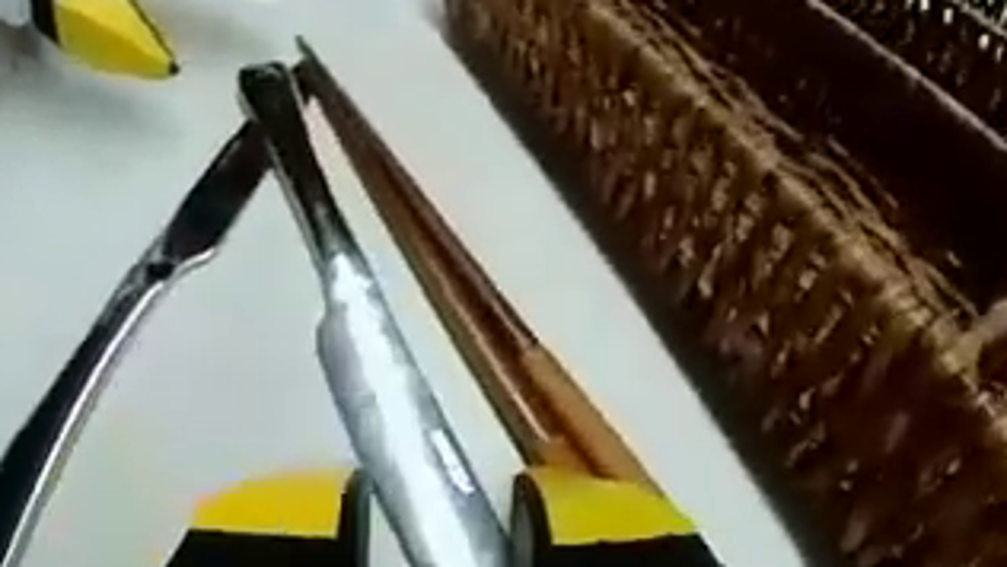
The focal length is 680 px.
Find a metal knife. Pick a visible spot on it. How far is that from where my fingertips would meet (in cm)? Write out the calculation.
Where the fingertips would meet: at (484, 471), depth ~ 12.8 cm
Metal knife: at (409, 453), depth ~ 12.8 cm
Forward = object depth - fingertip depth = 12.8 - 12.8 = 0.0 cm
Right of the fingertips ~ -1.5 cm
Down from the fingertips ~ -0.4 cm
Distance = sqrt(forward**2 + right**2 + down**2) = sqrt(0.0**2 + (-1.5)**2 + (-0.4)**2) = 1.6 cm
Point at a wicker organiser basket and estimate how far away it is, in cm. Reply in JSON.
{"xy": [954, 415], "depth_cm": 7.6}
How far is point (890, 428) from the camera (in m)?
0.090
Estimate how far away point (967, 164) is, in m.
0.139
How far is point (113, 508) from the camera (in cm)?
11.7
